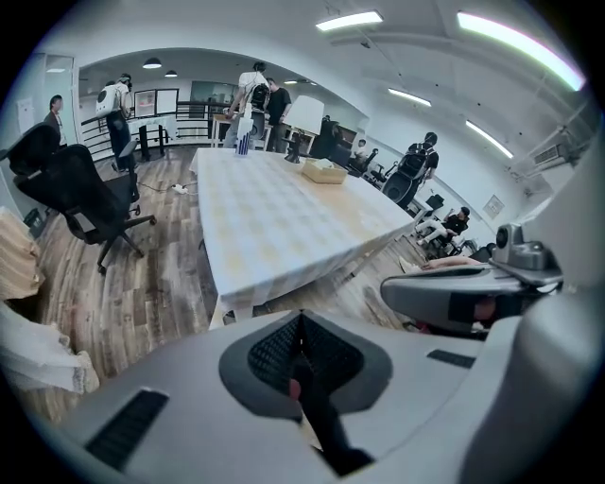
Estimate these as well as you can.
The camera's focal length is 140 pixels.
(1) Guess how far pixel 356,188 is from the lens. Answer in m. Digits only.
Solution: 0.74
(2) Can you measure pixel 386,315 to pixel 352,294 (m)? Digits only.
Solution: 0.40
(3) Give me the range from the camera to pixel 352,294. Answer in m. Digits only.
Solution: 1.13
